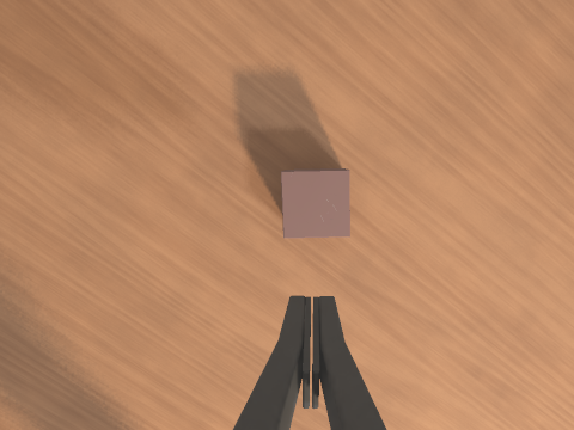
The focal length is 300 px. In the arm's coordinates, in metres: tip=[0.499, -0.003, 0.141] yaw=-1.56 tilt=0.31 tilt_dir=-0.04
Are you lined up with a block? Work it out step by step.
Block: at (316, 203)
Where the gripper would land: (310, 232)
Gap right in the image: about 0.003 m
Gap up in the image: about 0.027 m
Image right, in the arm's axes = (cos(yaw), sin(yaw)) = (cos(-1.56), sin(-1.56)) = (0.011, -1.000)
Image up, in the arm's axes = (-sin(yaw), cos(yaw)) = (1.000, 0.011)
Move = gap right * image right + gap up * image up = 0.003 * (0.011, -1.000) + 0.027 * (1.000, 0.011) = (0.027, -0.003) m
Target = tip + move = (0.499, -0.003) + (0.027, -0.003) = (0.526, -0.006) m
Distance to move = sqrt(0.027^2 + (-0.003)^2) = 0.027 m
Lined up (within 0.02 m)? 0.027 >= 0.02, so no
